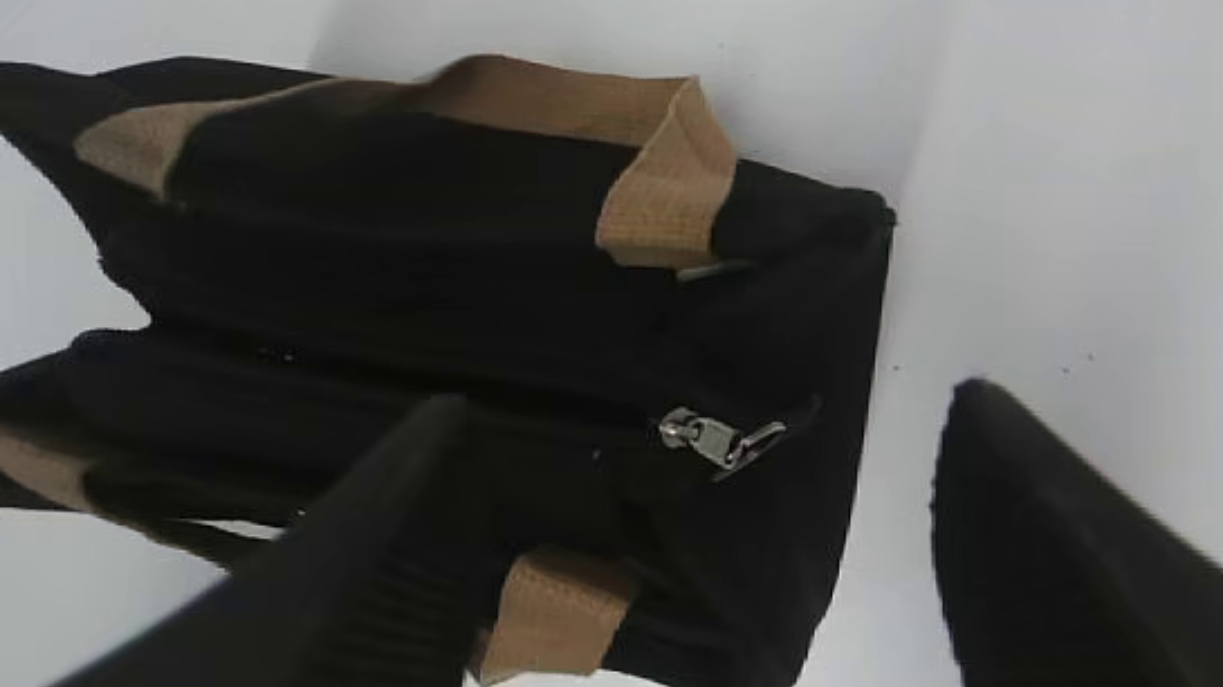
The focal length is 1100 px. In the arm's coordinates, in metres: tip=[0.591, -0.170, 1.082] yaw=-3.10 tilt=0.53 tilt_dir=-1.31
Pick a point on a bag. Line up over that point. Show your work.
Bag: pixel (546, 245)
Where the gripper would land: (781, 405)
Gap right in the picture: about -0.050 m
Gap up in the picture: about 0.038 m
Picture right, in the arm's axes = (cos(yaw), sin(yaw)) = (cos(-3.10), sin(-3.10)) = (-0.999, -0.042)
Picture up, in the arm's axes = (-sin(yaw), cos(yaw)) = (0.042, -0.999)
Move = gap right * picture right + gap up * picture up = -0.050 * (-0.999, -0.042) + 0.038 * (0.042, -0.999) = (0.052, -0.036) m
Goal = tip + move = (0.591, -0.170) + (0.052, -0.036) = (0.643, -0.206) m
Distance to move = sqrt(0.052^2 + (-0.036)^2) = 0.063 m
Lined up before moving (within 0.02 m)? 0.063 >= 0.02, so no
